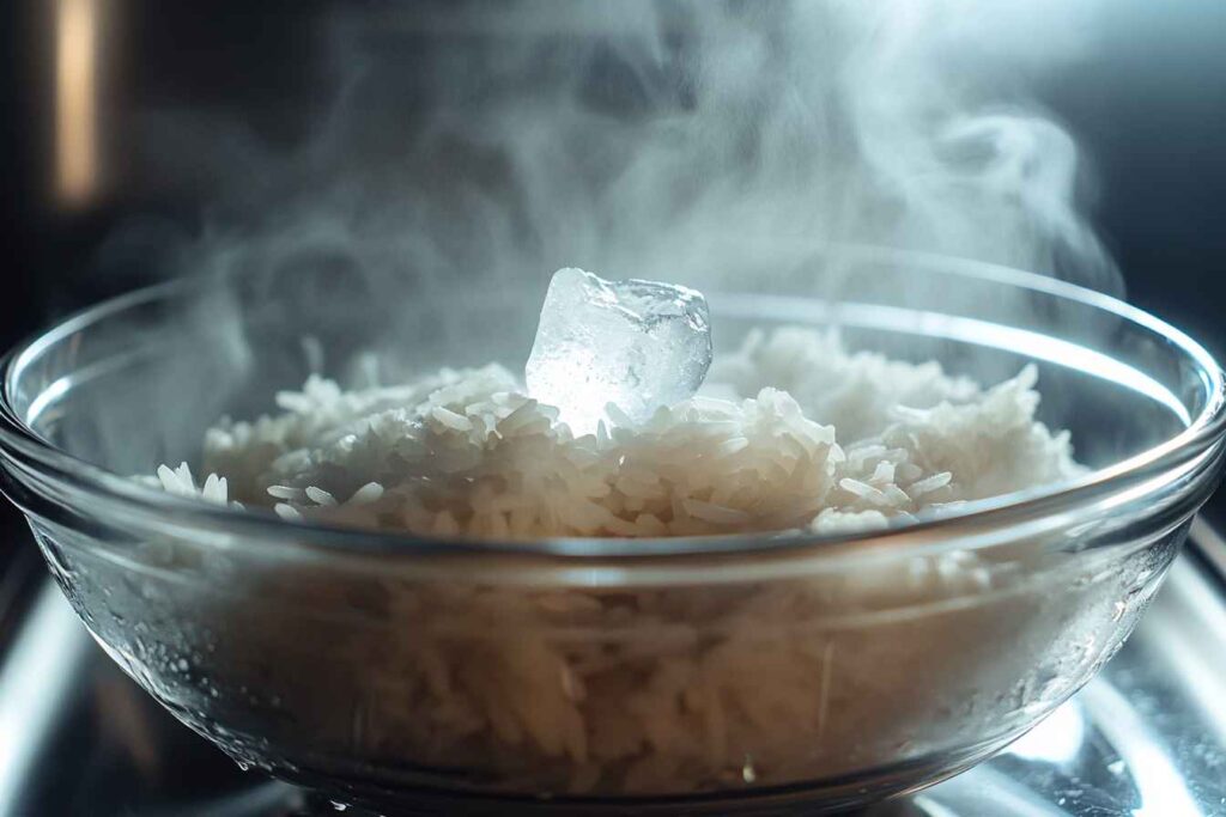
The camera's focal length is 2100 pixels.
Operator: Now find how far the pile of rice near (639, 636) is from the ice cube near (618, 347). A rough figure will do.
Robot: 4 in
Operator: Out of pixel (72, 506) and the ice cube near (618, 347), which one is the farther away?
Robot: the ice cube near (618, 347)
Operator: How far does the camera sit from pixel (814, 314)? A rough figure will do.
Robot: 18 in
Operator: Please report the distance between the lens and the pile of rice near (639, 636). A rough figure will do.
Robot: 11 in
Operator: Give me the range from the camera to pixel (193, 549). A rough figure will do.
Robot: 12 in
